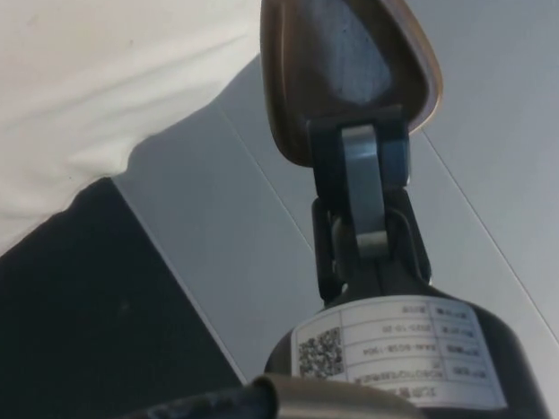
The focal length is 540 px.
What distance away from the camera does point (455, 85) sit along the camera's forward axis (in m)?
1.301

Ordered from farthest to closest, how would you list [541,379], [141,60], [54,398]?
[54,398] > [541,379] > [141,60]

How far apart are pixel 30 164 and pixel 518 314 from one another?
3.949ft

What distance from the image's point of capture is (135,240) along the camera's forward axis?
1601mm

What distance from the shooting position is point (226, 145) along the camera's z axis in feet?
4.927

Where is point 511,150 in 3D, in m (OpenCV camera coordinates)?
(0.550, -0.140, 1.304)

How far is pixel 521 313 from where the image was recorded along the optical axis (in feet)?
4.542

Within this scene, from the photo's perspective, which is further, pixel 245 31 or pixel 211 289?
pixel 211 289

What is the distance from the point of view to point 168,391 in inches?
64.43

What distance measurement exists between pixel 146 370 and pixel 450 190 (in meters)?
1.008

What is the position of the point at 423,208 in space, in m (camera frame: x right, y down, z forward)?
(0.368, -0.002, 1.401)

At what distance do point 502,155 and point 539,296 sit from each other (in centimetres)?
36.9

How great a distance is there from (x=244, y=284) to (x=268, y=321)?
0.132 meters

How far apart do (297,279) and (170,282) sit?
379 mm

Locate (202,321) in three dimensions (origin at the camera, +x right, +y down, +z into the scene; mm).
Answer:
(-230, 335, 1624)

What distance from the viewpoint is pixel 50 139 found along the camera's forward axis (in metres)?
0.610

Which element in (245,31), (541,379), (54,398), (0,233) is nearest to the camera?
(245,31)

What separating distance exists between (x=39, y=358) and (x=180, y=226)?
53.4 centimetres

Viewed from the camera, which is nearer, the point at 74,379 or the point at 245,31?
the point at 245,31

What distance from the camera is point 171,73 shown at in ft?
2.093

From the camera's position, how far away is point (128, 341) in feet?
5.276

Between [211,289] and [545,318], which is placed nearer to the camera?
[545,318]

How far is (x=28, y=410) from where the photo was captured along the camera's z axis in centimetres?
152.3
